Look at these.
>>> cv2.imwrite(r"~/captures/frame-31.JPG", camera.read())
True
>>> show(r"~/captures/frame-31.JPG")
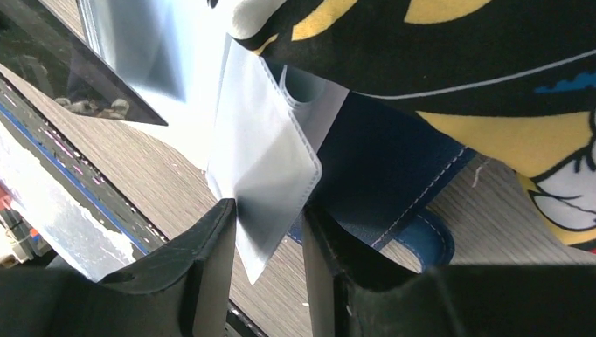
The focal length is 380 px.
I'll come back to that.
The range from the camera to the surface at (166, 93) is 16.3 centimeters.
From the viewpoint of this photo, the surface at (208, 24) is 12.5 centimeters away.
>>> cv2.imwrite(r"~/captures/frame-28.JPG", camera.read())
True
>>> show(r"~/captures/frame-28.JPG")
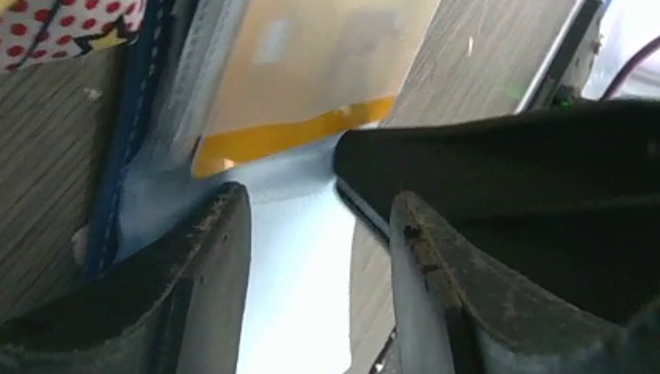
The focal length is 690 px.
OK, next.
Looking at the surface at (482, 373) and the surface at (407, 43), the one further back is the surface at (407, 43).
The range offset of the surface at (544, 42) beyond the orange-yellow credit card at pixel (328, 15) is 23.9 centimeters.
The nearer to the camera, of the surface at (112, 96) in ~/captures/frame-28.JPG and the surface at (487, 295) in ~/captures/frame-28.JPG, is the surface at (487, 295) in ~/captures/frame-28.JPG.
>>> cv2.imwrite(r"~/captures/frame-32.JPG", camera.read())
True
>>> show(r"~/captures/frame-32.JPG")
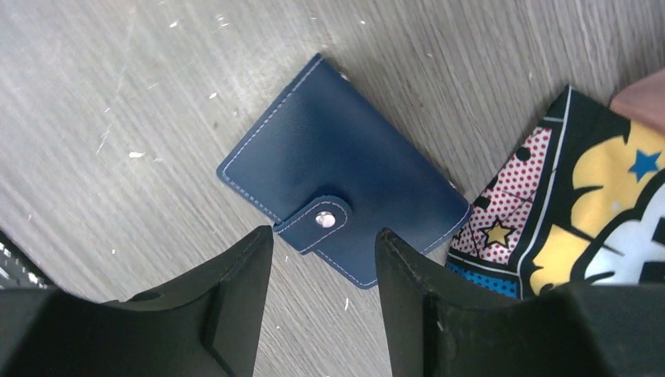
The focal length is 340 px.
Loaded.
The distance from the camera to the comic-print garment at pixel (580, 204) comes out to 14.6 centimeters.
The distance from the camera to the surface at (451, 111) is 15.9 centimeters.
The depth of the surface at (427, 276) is 8.8 centimeters.
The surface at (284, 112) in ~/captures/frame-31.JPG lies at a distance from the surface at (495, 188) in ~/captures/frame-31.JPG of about 6.2 centimeters.
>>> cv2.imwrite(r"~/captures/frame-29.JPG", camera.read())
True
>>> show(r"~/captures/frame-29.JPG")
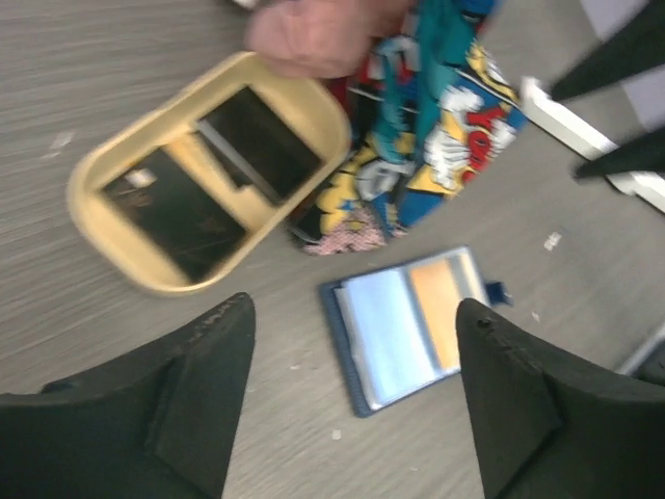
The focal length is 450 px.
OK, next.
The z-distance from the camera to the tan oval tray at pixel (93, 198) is 28.8 centimeters.
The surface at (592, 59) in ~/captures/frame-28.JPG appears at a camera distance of 45.9 centimeters.
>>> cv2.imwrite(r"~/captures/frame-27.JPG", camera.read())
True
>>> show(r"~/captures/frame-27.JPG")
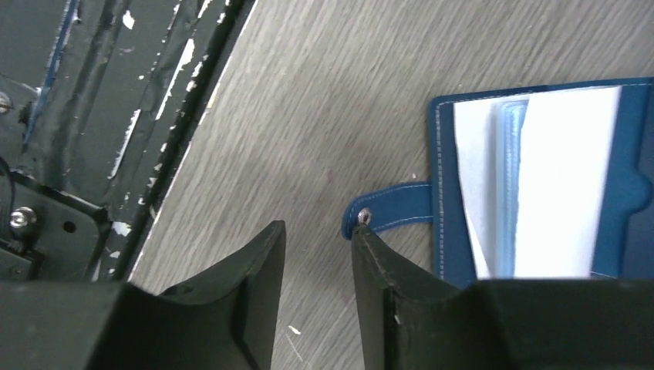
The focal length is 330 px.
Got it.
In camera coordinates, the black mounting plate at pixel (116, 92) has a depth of 15.7 centimeters.
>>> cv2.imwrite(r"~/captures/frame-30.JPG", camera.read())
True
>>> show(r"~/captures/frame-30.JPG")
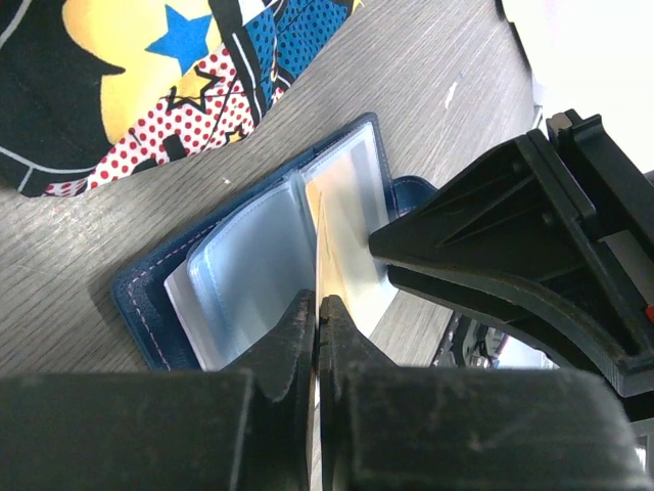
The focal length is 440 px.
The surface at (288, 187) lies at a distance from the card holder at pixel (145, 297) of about 6.5 centimeters.
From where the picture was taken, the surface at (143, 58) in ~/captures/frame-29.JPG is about 33.5 centimeters away.
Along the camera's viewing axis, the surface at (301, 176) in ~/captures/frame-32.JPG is 15.6 centimeters out.
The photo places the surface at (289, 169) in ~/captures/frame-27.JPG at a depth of 16.9 centimeters.
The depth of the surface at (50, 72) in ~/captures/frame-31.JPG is 12.5 centimeters.
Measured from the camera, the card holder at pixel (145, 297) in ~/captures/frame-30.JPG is 11.8 centimeters away.
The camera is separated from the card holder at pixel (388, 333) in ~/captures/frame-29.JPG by 34.7 centimeters.
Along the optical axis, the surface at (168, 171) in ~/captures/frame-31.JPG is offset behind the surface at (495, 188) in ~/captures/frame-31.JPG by 11.4 centimeters.
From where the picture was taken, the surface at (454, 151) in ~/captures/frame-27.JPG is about 16.5 centimeters away.
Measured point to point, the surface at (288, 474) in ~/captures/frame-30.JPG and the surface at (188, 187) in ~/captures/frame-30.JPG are 9.8 centimeters apart.
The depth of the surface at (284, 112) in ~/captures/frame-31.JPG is 9.6 centimeters.
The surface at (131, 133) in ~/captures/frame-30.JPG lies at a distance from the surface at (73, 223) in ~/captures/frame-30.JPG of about 2.8 centimeters.
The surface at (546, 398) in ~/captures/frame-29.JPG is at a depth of 7.5 centimeters.
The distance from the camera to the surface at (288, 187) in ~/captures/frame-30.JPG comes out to 16.1 centimeters.
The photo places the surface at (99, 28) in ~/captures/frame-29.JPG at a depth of 32.7 centimeters.
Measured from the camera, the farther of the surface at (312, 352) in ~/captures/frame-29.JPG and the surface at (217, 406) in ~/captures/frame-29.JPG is the surface at (312, 352) in ~/captures/frame-29.JPG.
